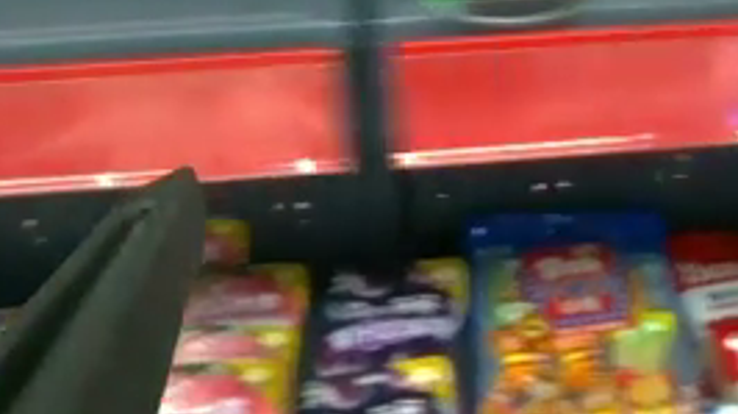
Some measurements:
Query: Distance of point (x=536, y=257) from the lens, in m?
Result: ~0.708 metres
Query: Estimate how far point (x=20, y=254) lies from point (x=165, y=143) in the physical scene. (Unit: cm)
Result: ~53.5 centimetres
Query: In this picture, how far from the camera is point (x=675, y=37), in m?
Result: ~0.287 metres
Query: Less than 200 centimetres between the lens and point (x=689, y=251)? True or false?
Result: True
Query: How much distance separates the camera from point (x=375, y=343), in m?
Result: ~0.698 metres
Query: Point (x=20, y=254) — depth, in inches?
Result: ~31.3 inches
